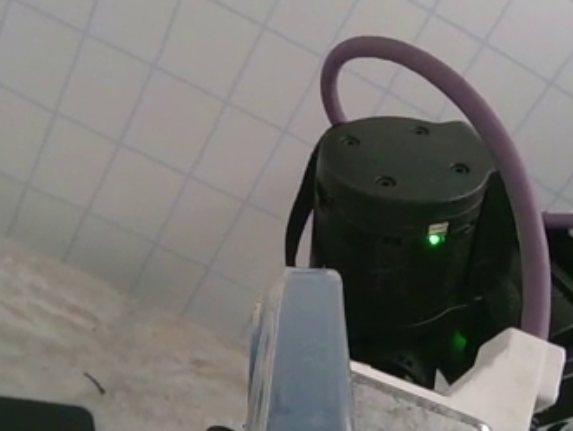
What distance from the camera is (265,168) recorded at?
708 mm

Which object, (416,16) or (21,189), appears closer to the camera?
(416,16)

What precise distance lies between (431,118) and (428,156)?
1.547ft

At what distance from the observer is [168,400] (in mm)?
571

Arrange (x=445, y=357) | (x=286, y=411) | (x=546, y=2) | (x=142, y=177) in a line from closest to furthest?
1. (x=286, y=411)
2. (x=445, y=357)
3. (x=546, y=2)
4. (x=142, y=177)

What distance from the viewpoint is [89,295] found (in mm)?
642

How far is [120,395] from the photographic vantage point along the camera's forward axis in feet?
1.792

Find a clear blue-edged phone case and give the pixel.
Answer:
[305, 369]

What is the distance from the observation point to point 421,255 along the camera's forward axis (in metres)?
0.219

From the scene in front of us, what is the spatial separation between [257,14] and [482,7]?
0.210 meters

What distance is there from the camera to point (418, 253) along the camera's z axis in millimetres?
219

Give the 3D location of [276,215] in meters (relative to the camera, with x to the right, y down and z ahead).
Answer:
(-0.011, 0.001, 0.728)

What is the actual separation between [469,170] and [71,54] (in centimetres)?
52.6

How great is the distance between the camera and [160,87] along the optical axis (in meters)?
0.673

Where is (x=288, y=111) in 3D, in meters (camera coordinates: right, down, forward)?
(0.002, -0.102, 0.685)

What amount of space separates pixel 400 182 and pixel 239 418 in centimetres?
43.0

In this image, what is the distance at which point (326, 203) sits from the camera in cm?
22.6

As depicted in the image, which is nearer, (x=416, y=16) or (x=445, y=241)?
(x=445, y=241)
